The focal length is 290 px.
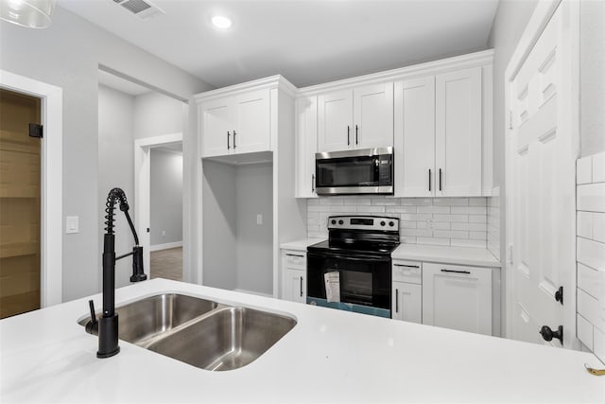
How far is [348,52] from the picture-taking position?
271 centimetres

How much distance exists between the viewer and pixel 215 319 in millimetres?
1182

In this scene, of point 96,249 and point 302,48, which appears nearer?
point 96,249

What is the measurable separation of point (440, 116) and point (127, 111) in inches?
153

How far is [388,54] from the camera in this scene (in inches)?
108

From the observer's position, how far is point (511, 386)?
652 millimetres

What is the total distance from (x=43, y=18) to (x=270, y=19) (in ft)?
5.14

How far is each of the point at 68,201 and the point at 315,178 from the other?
1995mm

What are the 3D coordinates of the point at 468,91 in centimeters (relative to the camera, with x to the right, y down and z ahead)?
(134, -89, 232)

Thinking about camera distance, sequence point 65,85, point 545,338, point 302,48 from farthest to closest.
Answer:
point 302,48 > point 65,85 > point 545,338

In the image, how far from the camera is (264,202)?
11.7 ft

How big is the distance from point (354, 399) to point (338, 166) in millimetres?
2267

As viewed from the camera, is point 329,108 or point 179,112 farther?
point 179,112

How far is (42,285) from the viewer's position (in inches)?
75.9

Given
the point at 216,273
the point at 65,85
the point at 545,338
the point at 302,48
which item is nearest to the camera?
the point at 545,338

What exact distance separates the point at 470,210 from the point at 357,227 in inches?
40.6

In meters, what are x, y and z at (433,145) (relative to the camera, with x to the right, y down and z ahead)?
(1.12, -0.48, 2.44)

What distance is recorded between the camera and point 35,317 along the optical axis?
1.06 meters

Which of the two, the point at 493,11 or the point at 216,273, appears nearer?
the point at 493,11

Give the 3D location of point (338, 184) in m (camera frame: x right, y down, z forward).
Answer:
(0.35, -0.16, 2.74)

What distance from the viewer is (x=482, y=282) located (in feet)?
6.57

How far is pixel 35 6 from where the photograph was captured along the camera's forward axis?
95 centimetres

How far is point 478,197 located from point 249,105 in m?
2.27
